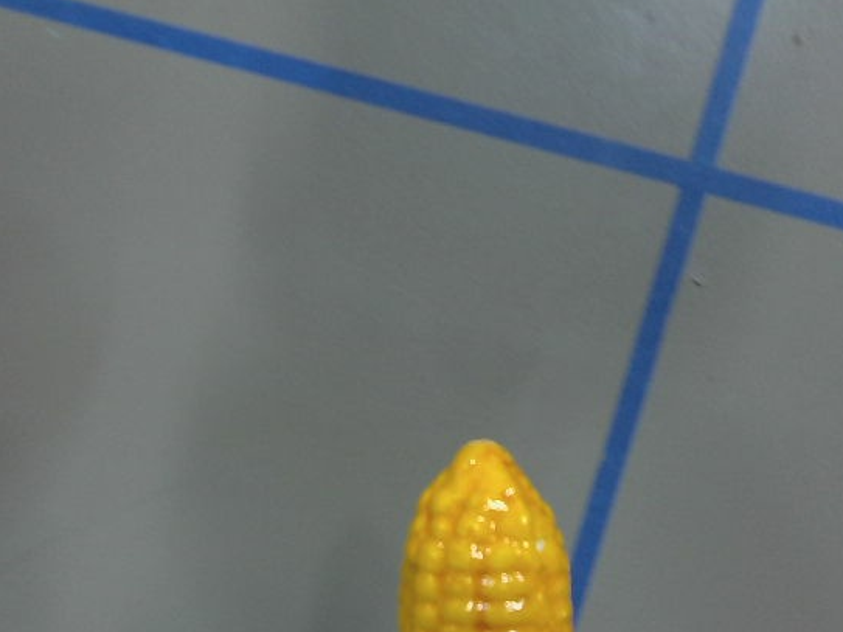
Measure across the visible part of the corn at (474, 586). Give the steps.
Actual span ≈ 3.6 cm
Edge pixels: (401, 586), (568, 586)
Span in the image = 568 - 401 = 167 px
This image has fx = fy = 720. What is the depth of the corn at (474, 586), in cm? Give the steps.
Depth = focal length * actual span / span in the image = 720 * 3.6 / 167 = 15.5 cm
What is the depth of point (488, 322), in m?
0.286
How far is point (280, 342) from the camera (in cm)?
29.5
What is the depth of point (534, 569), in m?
0.151
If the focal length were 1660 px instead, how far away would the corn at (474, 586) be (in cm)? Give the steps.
Depth = focal length * actual span / span in the image = 1660 * 3.6 / 167 = 35.8 cm
